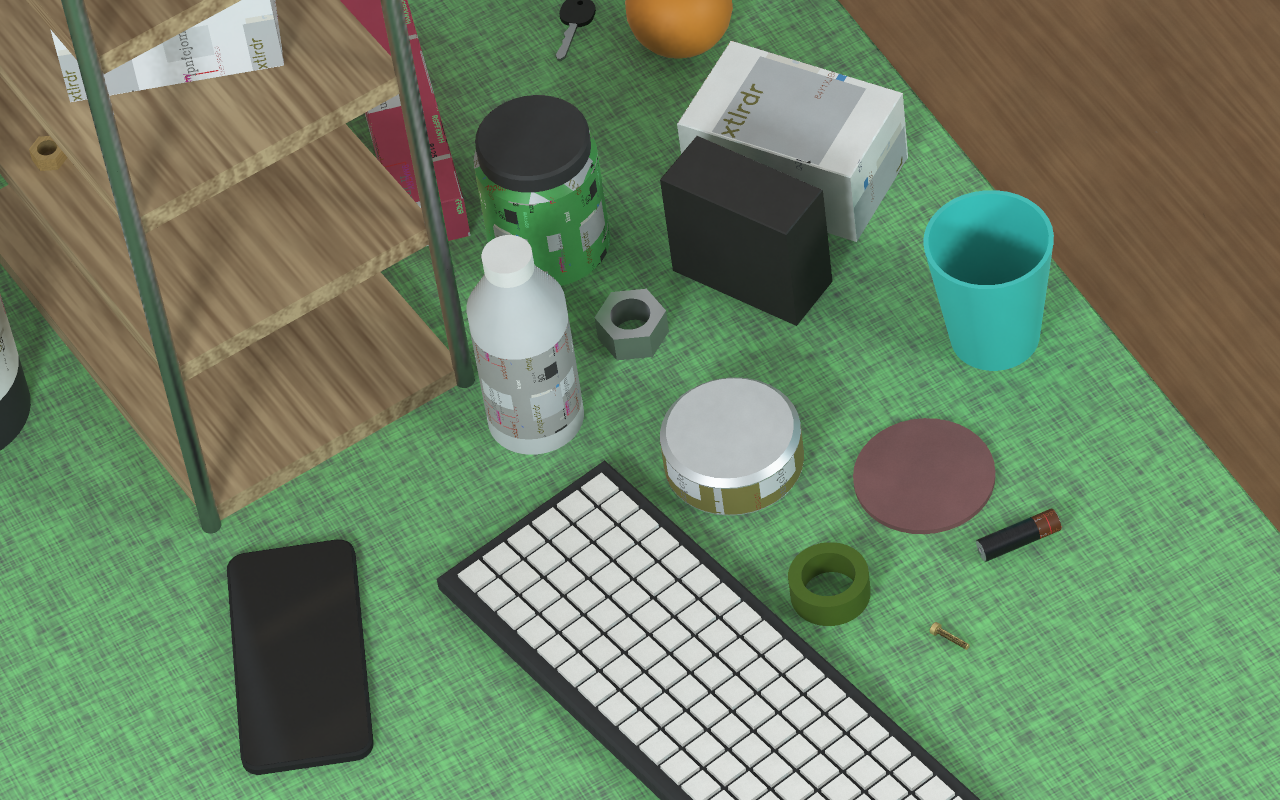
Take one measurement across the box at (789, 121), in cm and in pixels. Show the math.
Actual span ≈ 13.3 cm
Edges: (707, 77), (894, 178)
Apparent span = √((894 − 707)² + (178 − 77)²) = 213 px
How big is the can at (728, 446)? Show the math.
Actual span ≈ 8.4 cm
Edges: (662, 456), (801, 436)
Apparent span = √((801 − 662)² + (456 − 436)²) = 140 px
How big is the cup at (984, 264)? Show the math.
Actual span ≈ 10.8 cm
Edges: (970, 365), (995, 190)
Apparent span = √((995 − 970)² + (365 − 190)²) = 177 px
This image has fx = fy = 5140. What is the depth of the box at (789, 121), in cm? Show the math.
Depth = focal length × actual span ÷ apparent span = 5140 × 13.3 ÷ 213 = 320.9 cm
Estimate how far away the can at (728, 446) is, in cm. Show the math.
Depth = focal length × actual span ÷ apparent span = 5140 × 8.4 ÷ 140 = 308.4 cm
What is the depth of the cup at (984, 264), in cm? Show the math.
Depth = focal length × actual span ÷ apparent span = 5140 × 10.8 ÷ 177 = 313.6 cm
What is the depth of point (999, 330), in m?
3.101
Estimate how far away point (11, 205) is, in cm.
328.4
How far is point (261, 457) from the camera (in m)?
3.133
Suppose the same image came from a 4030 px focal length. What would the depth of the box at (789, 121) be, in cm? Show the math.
Depth = focal length × actual span ÷ apparent span = 4030 × 13.3 ÷ 213 = 251.6 cm
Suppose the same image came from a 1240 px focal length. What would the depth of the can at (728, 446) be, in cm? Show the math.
Depth = focal length × actual span ÷ apparent span = 1240 × 8.4 ÷ 140 = 74.4 cm
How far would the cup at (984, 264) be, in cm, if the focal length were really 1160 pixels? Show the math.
Depth = focal length × actual span ÷ apparent span = 1160 × 10.8 ÷ 177 = 70.8 cm
